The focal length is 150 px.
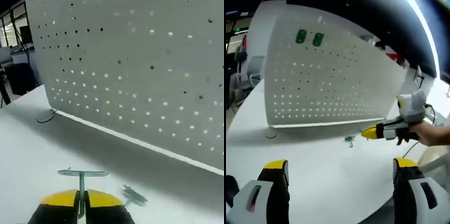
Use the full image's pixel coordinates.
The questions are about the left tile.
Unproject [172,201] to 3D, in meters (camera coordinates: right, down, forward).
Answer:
(0.101, 0.131, 0.186)

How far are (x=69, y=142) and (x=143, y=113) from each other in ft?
0.524

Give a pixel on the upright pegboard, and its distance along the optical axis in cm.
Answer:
(184,67), 17.7 cm

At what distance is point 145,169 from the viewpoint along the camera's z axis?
0.787ft

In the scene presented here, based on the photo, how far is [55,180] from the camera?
0.217 meters

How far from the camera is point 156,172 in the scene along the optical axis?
233mm

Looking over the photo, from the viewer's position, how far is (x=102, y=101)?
283 mm

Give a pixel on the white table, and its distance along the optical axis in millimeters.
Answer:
(8, 165), 231 millimeters

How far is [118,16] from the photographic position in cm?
18.2

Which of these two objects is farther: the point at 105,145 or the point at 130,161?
the point at 105,145

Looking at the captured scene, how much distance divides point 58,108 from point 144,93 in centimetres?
24.0

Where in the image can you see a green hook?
(82, 178)

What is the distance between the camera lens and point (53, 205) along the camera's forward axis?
7.0 centimetres

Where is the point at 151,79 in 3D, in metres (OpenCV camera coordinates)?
(0.060, -0.048, 0.212)

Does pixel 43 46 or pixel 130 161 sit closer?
pixel 130 161

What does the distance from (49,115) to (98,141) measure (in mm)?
170

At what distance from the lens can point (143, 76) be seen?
0.216 m

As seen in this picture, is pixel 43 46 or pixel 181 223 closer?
pixel 181 223

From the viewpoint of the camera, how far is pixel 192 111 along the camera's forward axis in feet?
0.659

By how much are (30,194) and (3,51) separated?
4.616 meters
